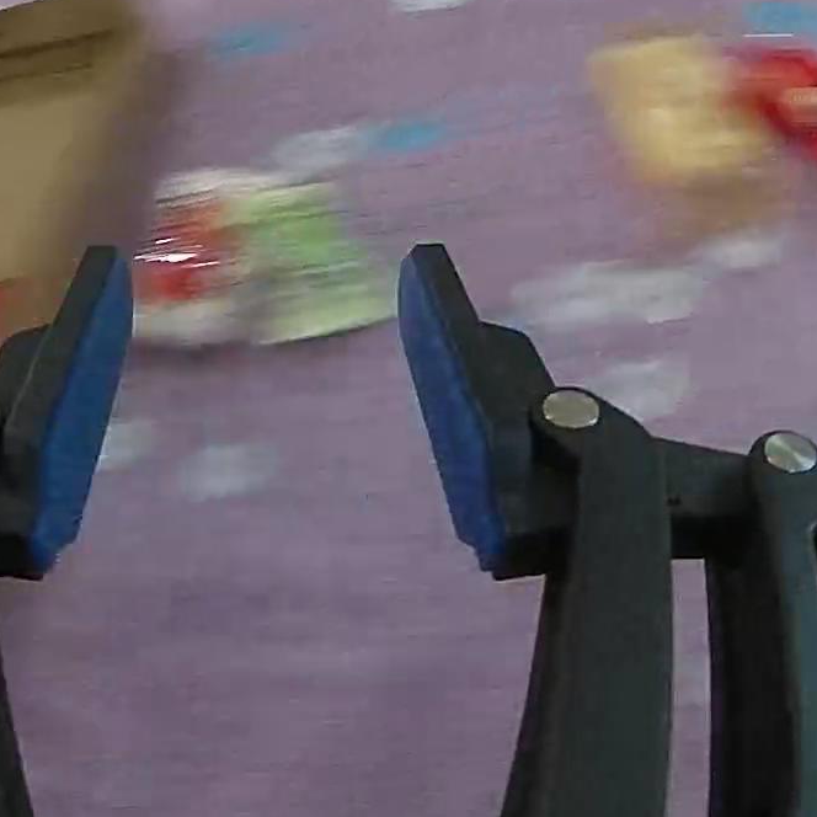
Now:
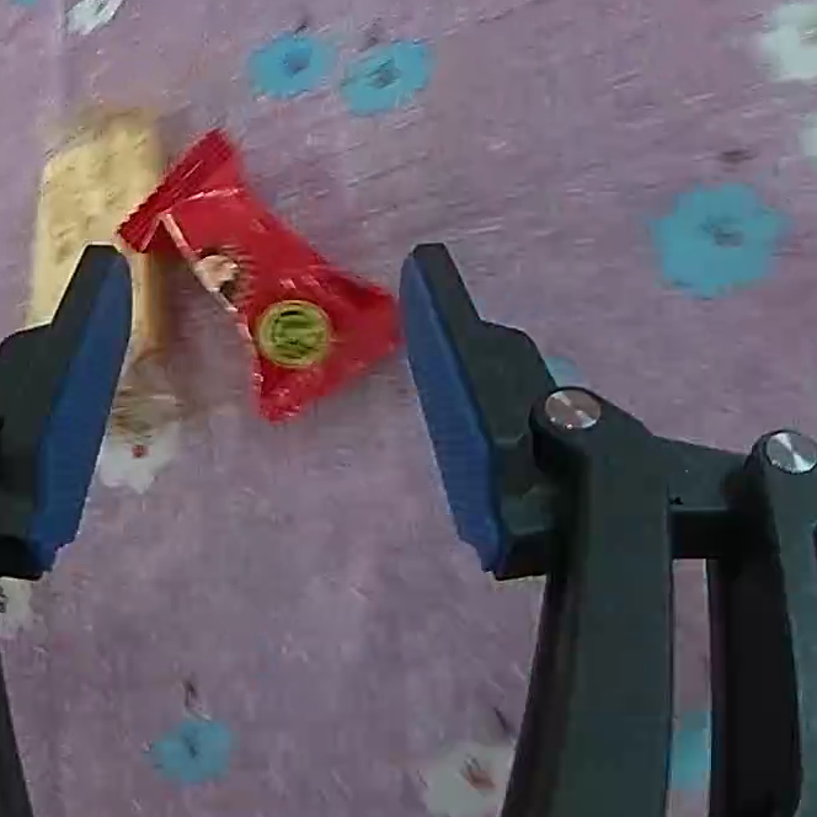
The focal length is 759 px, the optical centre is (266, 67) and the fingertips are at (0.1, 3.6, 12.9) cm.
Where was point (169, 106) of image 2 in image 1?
[706, 30]
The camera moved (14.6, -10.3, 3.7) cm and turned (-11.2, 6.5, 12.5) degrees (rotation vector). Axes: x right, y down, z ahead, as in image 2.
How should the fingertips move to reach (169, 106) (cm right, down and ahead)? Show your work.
Same point in image 1: (706, 30)
Lens distortion: too large to triangulate
Depth ≈ 21.2 cm
Right of the camera = (x − centre x) × depth / focal length = (169 − 266) × 21.2 / 759 = -2.7 cm
Down from the camera = (y − centre y) × depth / focal length = (106 − 67) × 21.2 / 759 = 1.1 cm
From the fingertips = (right, down, depth) − fingertips = (-2.7, 1.1, 21.2) − (0.1, 3.6, 12.9) = (-2.8, -2.5, 8.3) cm
Would the fingertips close on that exact spot? no
